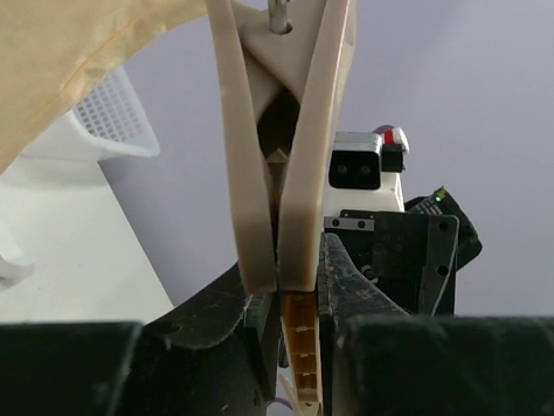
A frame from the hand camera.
> What is the distance between the camera and point <102, 20> (m)?
0.216 m
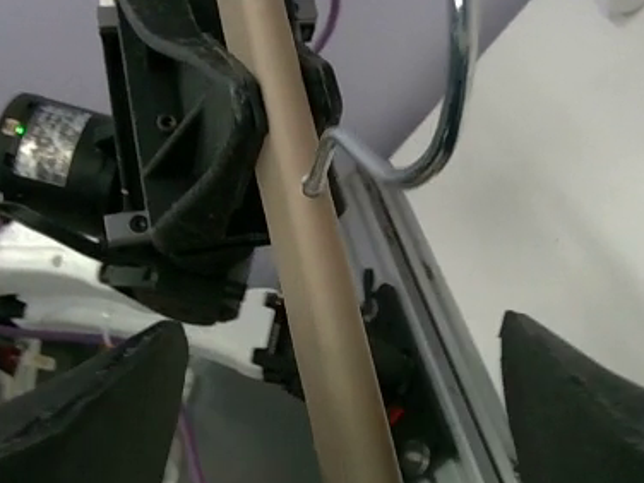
> What is the distance between the camera and point <233, 177> (m)?
0.174 m
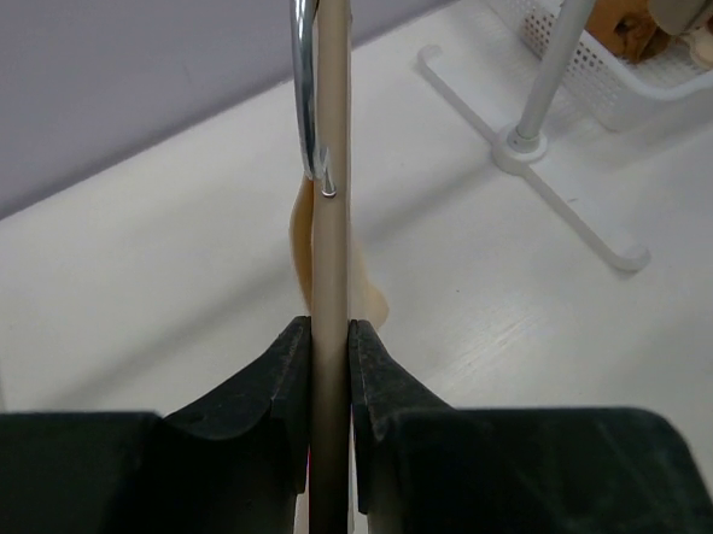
> What is the distance between the camera and point <691, 400> (m)?
0.447 m
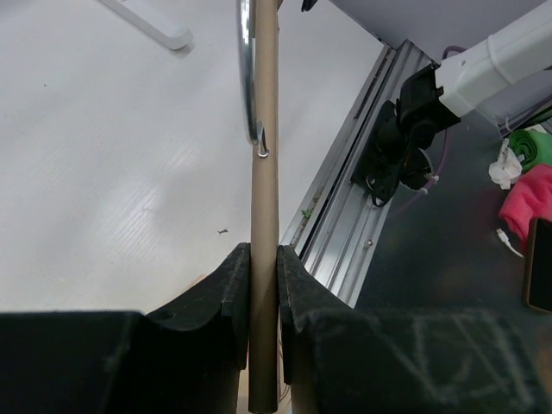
> What is the distance between the camera and point <459, 380> (m)?
0.030 m
